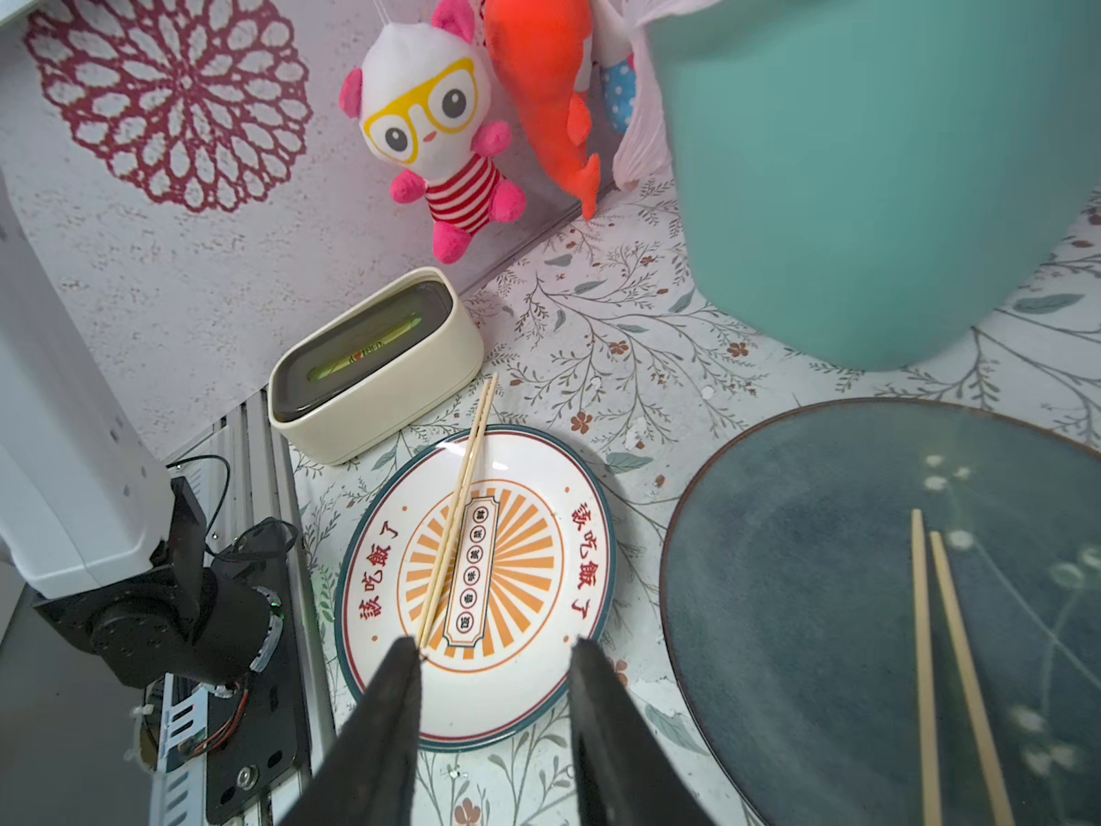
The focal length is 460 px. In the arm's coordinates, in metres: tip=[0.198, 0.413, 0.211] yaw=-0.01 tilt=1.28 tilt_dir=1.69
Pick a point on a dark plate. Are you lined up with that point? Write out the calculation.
Dark plate: at (805, 573)
Spot straight below the gripper: (650, 797)
Error right in the image ≈ 0.098 m
Error up in the image ≈ 0.081 m
Image right, in the arm's axes = (cos(yaw), sin(yaw)) = (cos(-0.01), sin(-0.01)) = (1.000, -0.010)
Image up, in the arm's axes = (-sin(yaw), cos(yaw)) = (0.010, 1.000)
Move = error right × image right + error up × image up = 0.098 × (1.000, -0.010) + 0.081 × (0.010, 1.000) = (0.099, 0.080) m
New position = tip + move = (0.198, 0.413) + (0.099, 0.080) = (0.297, 0.493) m
Length of the move = √(0.099² + 0.080²) = 0.127 m
Lined up (within 0.02 m)? 0.127 ≥ 0.02, so no
